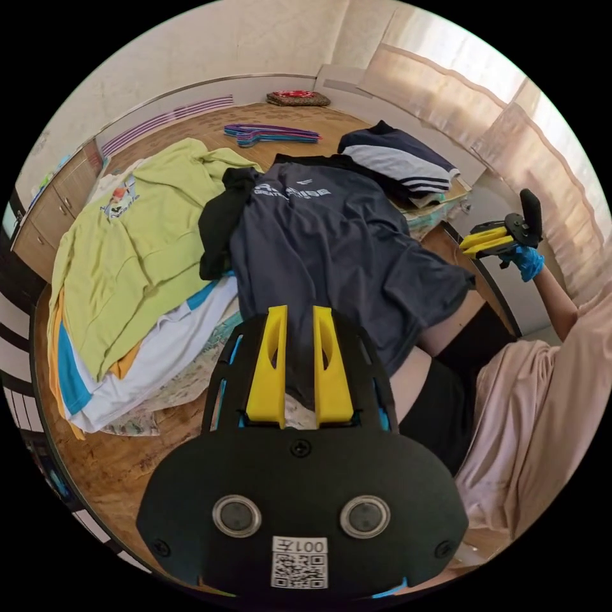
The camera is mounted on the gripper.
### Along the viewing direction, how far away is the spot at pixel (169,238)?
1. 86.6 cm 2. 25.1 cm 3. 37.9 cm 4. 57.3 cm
2

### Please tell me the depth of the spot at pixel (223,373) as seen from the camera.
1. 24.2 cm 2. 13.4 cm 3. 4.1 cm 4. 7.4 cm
4

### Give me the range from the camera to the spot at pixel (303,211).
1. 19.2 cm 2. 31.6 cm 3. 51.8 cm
2

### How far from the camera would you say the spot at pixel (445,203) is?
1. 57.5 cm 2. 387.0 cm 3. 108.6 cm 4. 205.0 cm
1

